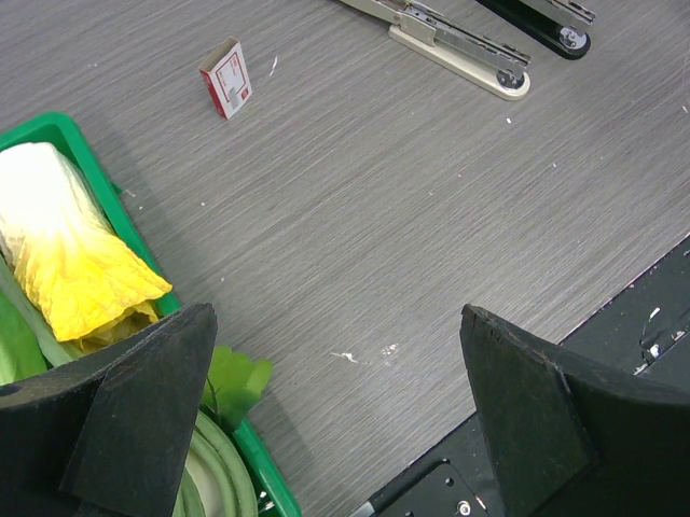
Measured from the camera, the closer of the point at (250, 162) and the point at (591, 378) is the point at (591, 378).
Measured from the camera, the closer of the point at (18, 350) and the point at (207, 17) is the point at (18, 350).
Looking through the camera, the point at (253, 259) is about 37.5 cm away.
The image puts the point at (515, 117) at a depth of 42.0 cm.
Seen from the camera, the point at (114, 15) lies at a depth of 42.7 cm.
